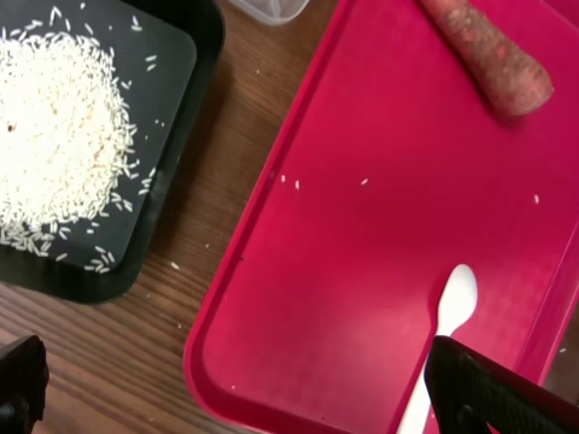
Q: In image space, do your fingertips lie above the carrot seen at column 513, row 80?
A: no
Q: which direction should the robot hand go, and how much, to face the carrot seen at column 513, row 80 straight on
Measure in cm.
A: right by 20.0 centimeters; up by 3.8 centimeters
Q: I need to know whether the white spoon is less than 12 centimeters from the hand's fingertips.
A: no
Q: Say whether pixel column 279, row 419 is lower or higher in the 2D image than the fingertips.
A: lower
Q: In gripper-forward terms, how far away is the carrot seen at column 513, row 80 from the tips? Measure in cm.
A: 22.7 centimeters
